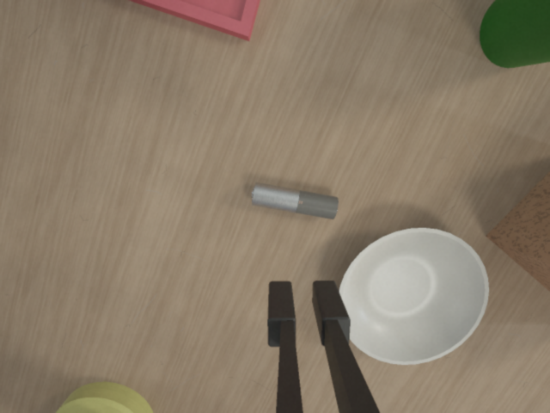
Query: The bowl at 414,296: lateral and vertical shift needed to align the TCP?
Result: 111 mm to the right / 78 mm down
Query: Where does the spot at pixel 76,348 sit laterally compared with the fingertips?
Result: 191 mm to the left
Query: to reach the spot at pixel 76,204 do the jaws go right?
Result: no
